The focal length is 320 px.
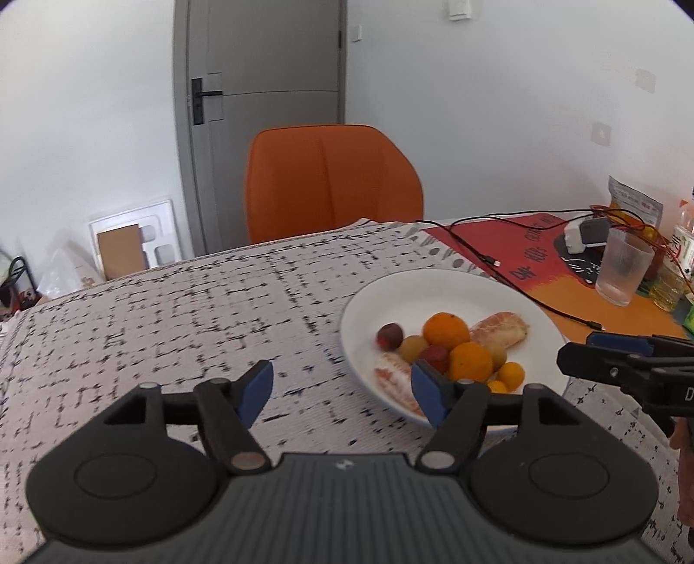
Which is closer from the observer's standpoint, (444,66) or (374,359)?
(374,359)

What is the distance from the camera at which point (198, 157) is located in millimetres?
1370

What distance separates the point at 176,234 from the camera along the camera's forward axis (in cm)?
149.0

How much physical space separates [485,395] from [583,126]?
2.839 feet

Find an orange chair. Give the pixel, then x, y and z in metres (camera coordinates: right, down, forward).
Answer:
[330,191], at (-0.036, -0.250, 0.793)

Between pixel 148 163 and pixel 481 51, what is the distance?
1483 millimetres

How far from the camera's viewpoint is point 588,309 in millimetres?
361

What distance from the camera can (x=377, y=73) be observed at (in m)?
1.250

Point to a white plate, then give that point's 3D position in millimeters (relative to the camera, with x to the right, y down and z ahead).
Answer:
(537, 312), at (196, 23, 285)

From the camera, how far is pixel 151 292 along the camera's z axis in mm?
365

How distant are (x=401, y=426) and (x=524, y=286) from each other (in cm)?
29.9

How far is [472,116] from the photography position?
0.896m

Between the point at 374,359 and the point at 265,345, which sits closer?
the point at 374,359

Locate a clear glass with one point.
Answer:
(622, 269)

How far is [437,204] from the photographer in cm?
118.6

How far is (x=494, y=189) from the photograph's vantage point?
0.919 metres

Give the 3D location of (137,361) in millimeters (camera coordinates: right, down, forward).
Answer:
(-200, 70, 261)

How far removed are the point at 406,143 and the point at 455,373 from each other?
1221mm

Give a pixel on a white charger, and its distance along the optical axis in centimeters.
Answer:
(581, 237), 49.1 centimeters

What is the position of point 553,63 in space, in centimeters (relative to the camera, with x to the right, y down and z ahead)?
(55.8, -60.3, 56.1)

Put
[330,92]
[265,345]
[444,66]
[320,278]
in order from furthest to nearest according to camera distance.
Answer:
1. [330,92]
2. [444,66]
3. [320,278]
4. [265,345]
